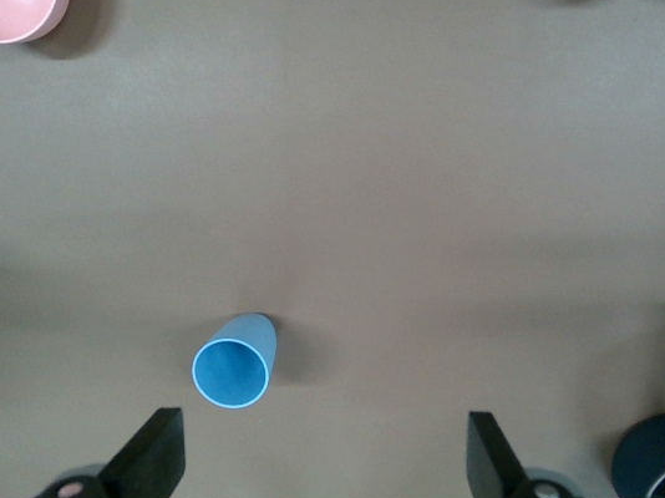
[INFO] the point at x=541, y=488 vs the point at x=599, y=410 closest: the point at x=541, y=488
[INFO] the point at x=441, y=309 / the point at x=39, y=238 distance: 48.7 centimetres
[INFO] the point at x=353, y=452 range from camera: 62.9 centimetres
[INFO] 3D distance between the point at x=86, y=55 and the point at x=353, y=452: 56.9 centimetres
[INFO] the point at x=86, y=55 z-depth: 53.7 centimetres
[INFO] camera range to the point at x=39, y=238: 59.0 centimetres
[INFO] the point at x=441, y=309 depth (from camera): 57.5 centimetres
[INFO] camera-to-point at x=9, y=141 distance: 56.5 centimetres
